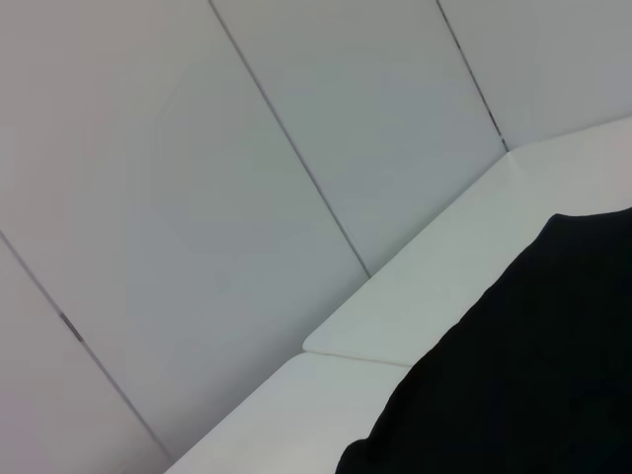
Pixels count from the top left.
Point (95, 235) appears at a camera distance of 79 centimeters.
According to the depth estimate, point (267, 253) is 91 centimeters from the camera.
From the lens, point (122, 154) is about 80 centimeters away.
